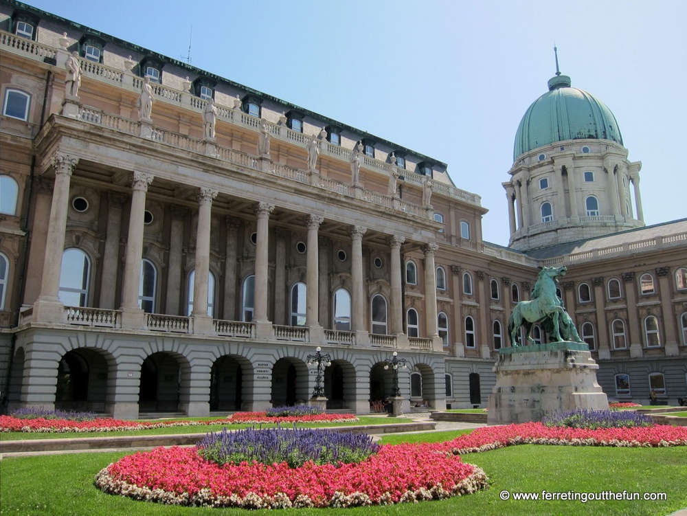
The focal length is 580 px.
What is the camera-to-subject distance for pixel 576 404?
978 inches

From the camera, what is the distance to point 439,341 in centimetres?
4694

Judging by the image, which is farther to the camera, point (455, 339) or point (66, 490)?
point (455, 339)

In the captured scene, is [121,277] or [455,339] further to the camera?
[455,339]

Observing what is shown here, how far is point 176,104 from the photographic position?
129ft

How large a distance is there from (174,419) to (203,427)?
17.0 feet

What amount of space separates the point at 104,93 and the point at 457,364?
37262 mm

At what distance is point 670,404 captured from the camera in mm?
55562

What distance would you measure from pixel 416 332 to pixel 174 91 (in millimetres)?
28922

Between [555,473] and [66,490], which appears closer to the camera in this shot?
[66,490]

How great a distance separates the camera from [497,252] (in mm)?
63688

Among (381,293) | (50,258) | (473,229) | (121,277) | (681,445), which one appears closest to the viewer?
(681,445)

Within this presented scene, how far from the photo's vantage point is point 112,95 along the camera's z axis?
37.5 metres

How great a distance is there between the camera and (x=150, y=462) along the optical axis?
1180 cm

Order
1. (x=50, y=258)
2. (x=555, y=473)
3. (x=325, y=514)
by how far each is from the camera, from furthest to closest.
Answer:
(x=50, y=258) > (x=555, y=473) > (x=325, y=514)

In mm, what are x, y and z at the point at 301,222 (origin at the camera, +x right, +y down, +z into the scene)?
(-3203, -2656, 44188)

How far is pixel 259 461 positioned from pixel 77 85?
27.6 meters

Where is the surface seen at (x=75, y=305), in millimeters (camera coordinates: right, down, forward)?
(-15651, 2773, 34094)

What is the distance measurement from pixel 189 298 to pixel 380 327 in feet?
57.5

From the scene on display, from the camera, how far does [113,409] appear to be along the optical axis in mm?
29734

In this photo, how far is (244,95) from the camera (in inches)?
1813

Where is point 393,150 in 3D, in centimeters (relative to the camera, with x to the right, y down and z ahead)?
(489, -1052, 5722)

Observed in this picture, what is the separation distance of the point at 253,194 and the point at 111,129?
31.7ft
